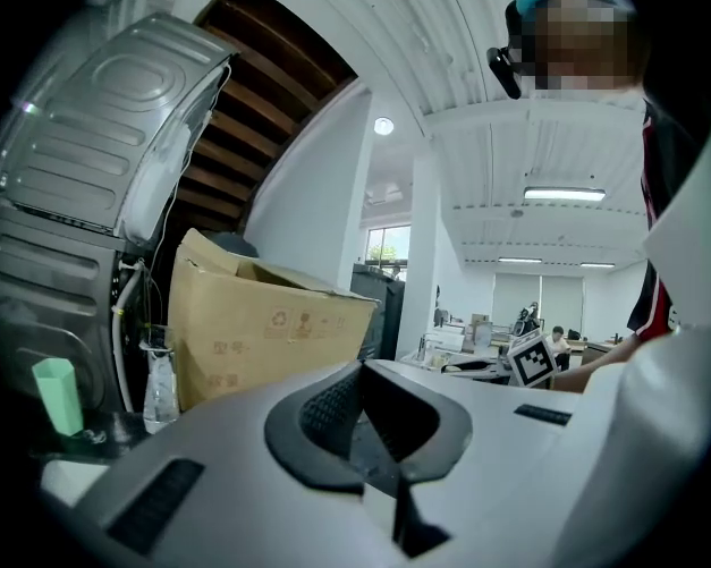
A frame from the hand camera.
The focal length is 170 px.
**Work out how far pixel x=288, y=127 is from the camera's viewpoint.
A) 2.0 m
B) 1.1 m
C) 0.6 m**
B

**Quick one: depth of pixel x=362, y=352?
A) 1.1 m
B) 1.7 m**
A

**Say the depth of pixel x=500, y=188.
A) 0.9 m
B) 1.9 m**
B

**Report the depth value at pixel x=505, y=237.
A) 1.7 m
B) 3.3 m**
B

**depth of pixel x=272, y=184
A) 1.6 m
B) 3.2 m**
A

